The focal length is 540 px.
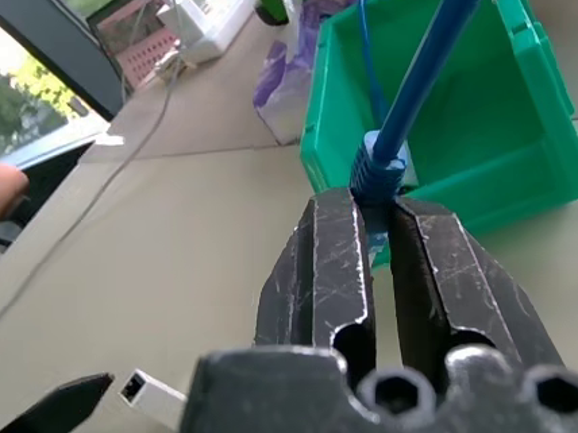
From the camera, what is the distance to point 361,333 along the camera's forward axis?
6.2 centimetres

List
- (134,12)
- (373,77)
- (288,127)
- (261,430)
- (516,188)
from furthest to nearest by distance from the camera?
(134,12), (288,127), (373,77), (516,188), (261,430)

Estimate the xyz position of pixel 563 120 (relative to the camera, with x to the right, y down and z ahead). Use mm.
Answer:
(111, -39, 207)

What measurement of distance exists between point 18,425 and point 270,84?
28.0 centimetres

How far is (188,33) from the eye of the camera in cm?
69.3

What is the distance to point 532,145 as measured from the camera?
218 millimetres

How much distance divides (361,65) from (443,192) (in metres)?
0.136

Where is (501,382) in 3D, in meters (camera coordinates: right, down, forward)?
(0.019, 0.015, 0.046)

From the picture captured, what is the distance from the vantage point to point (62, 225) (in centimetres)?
64.6

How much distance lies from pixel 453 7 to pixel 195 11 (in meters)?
0.673

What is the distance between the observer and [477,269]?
0.232 ft

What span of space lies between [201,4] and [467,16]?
0.709 meters

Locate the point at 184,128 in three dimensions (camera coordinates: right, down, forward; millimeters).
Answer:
(-117, -99, 609)

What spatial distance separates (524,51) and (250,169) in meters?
0.273

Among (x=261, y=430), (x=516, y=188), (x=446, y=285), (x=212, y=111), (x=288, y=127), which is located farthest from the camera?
(x=212, y=111)

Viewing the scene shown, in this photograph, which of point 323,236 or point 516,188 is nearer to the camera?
point 323,236

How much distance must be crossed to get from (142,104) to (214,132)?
0.843 ft

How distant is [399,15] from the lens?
1.081 ft

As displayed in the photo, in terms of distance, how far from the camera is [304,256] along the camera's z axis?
0.238ft

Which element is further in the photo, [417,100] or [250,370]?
[417,100]

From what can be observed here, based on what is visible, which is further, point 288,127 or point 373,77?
point 288,127

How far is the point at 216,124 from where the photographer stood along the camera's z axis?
55.7 centimetres

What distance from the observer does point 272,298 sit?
2.70 inches
